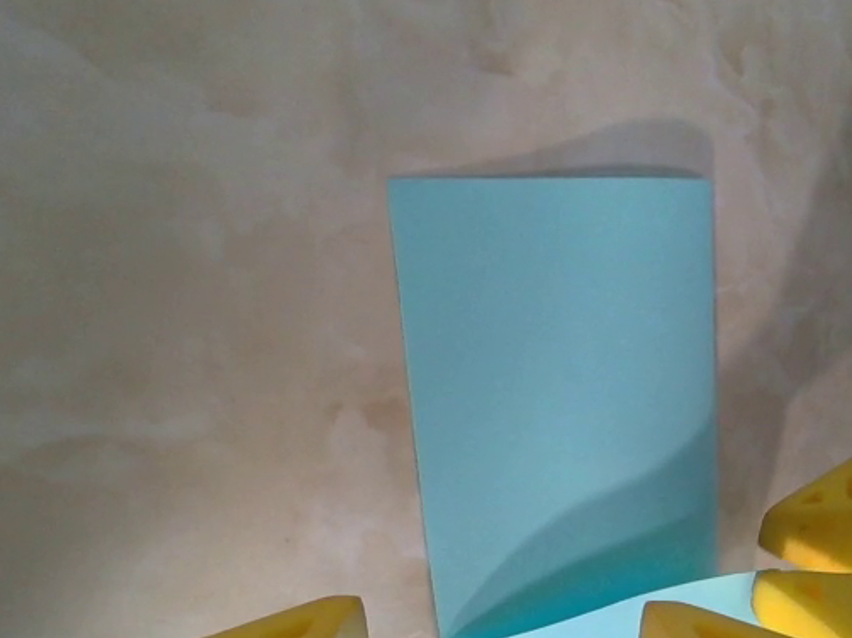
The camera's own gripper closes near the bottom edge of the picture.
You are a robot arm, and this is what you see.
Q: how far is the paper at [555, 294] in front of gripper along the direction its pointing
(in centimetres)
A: approx. 8.0 cm
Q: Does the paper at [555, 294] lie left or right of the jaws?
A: right
